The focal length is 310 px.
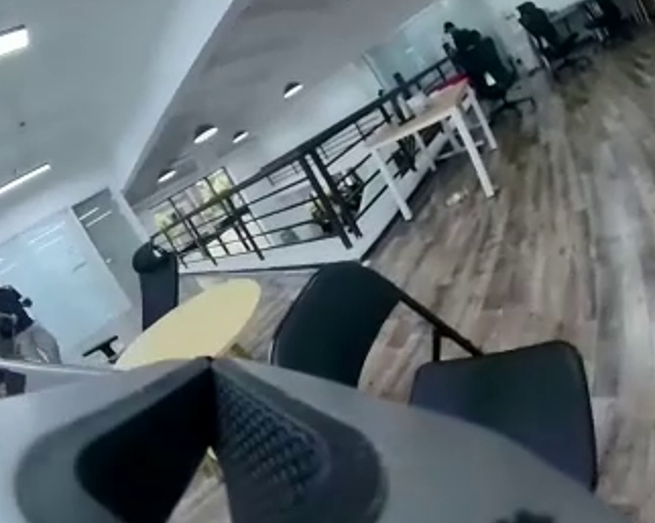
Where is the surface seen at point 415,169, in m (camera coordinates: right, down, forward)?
(1.030, -0.993, 3.502)

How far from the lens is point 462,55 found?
3342 mm

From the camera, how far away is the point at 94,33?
2.140 meters

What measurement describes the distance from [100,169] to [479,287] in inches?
235.27

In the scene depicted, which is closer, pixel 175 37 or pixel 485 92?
pixel 175 37

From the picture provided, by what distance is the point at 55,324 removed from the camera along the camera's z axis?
156.07 inches

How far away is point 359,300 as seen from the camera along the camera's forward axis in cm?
69.6

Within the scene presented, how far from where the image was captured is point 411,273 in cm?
202.8

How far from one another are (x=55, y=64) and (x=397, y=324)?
4.406m

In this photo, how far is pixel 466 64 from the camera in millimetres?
3379

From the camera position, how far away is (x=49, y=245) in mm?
3905

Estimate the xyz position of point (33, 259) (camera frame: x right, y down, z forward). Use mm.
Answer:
(-4926, 181, 3698)

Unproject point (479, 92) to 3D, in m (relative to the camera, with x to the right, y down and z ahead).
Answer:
(2.012, -1.967, 3.558)

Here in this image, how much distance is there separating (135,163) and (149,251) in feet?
10.904

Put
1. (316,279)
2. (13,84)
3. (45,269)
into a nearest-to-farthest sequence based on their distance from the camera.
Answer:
(316,279), (13,84), (45,269)

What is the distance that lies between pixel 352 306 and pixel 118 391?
2.012ft

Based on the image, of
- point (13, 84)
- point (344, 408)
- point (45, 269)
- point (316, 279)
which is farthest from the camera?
point (45, 269)

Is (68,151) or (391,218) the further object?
(68,151)

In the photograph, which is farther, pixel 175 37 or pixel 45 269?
pixel 45 269

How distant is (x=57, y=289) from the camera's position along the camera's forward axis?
401.0 centimetres

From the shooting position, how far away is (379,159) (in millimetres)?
2532

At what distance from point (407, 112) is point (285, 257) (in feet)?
5.876

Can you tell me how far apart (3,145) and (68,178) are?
1352mm
